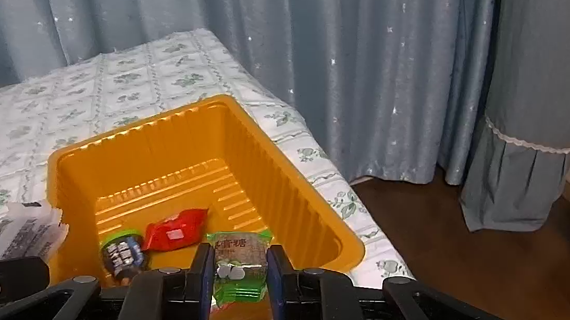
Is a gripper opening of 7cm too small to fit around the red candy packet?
nope
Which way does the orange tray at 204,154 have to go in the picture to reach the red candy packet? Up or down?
down
